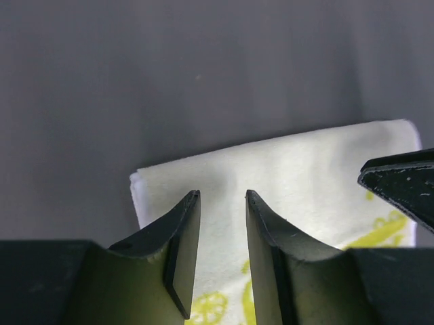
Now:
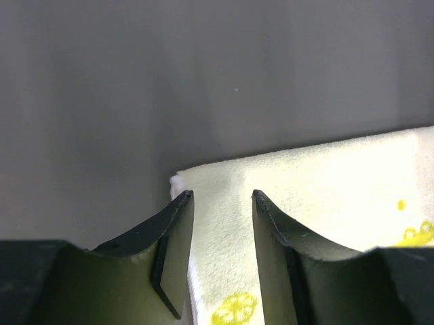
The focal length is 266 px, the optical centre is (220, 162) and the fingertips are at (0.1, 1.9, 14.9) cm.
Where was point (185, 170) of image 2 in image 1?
[148, 167]
